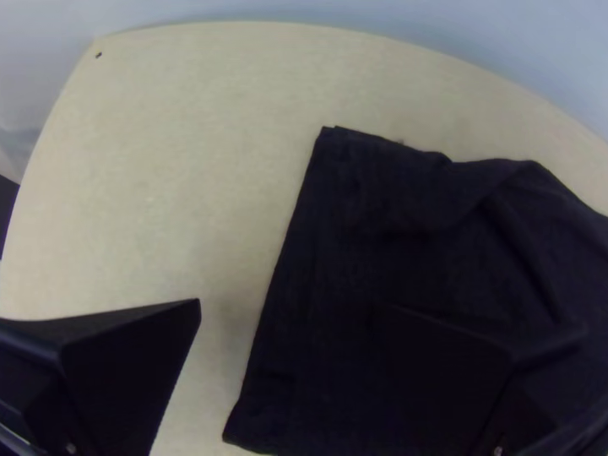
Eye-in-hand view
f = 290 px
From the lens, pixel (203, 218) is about 14.0cm away.
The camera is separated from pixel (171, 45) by 17.1cm.
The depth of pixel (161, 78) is 16.2cm.
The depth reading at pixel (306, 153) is 14.9cm.
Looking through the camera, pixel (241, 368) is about 12.3cm away.
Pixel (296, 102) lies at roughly 15.7cm from the camera.
